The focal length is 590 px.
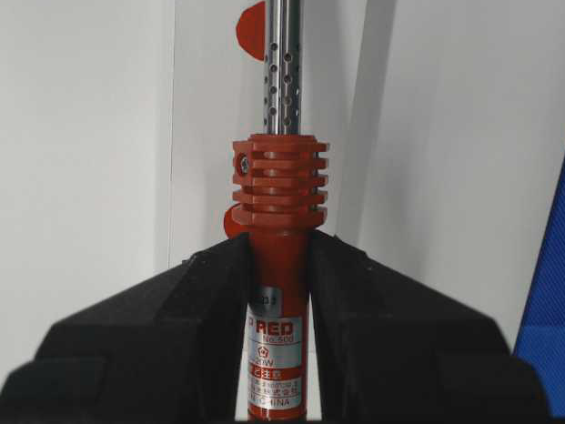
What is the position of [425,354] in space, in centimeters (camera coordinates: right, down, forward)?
(1.8, 1.8, 7.6)

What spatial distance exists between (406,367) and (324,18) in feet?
0.44

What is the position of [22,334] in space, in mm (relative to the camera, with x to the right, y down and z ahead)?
(-103, 48, 233)

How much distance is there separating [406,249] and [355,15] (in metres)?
0.09

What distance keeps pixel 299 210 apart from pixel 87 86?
0.10 m

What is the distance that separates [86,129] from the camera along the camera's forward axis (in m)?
0.20

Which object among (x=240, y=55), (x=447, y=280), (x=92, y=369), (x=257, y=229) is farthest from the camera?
(x=447, y=280)

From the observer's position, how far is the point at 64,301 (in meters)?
0.23

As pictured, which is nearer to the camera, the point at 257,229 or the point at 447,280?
the point at 257,229

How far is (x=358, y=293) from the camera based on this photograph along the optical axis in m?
0.10

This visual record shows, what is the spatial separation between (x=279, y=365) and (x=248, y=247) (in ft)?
0.10

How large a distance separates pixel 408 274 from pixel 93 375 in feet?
0.59

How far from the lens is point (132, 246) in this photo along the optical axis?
22.2cm

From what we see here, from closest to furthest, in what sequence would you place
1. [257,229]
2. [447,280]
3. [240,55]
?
[257,229], [240,55], [447,280]

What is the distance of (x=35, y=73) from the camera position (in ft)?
0.64

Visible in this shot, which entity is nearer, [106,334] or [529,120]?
[106,334]

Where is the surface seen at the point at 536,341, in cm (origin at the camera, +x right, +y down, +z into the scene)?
(11.0, 5.6, 25.5)

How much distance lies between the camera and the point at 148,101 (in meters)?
0.20

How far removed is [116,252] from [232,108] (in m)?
0.07

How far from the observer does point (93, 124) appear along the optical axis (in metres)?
0.20

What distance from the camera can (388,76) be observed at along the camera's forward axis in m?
0.20

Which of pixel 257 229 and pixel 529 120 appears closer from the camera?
pixel 257 229

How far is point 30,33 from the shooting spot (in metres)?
0.19
